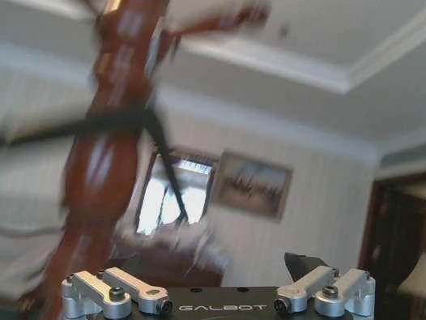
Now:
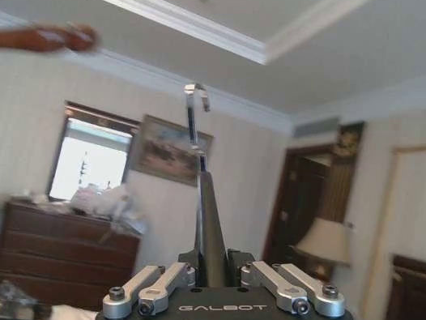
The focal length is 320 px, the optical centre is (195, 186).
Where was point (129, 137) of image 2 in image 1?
[209, 173]
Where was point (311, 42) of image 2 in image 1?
[400, 63]
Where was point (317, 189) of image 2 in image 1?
[415, 222]
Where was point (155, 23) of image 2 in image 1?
[235, 63]
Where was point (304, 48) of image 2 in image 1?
[391, 70]
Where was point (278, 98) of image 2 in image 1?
[361, 126]
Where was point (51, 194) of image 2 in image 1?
[137, 231]
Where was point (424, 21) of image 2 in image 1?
out of view
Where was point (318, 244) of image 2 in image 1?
out of view
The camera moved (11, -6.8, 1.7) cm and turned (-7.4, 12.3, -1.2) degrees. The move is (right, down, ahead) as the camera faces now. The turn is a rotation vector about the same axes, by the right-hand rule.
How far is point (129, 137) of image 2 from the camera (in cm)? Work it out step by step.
In image 1: (209, 173)
Lens distortion: small
With the camera's turn undone = (209, 173) rotated by (7.4, -12.3, 1.2) degrees = (140, 130)
Shift in x = 140 − 129 = 11 px
Pixels from centre = 140 − 195 = -55 px
Depth = (focal length × move right − pixels from centre × move ahead) ÷ shift = (320 × 11 − (-55) × 1.7) ÷ 11 = (3520 − (-93.5)) ÷ 11 = 3613.5 ÷ 11 = 328.5 cm
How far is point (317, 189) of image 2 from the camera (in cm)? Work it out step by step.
In image 1: (415, 222)
Lens distortion: small
With the camera's turn undone = (415, 222) rotated by (7.4, -12.3, 1.2) degrees = (324, 182)
Shift in x = 324 − 317 = 7 px, too small to triangulate
Depth ≈ 358.1 cm
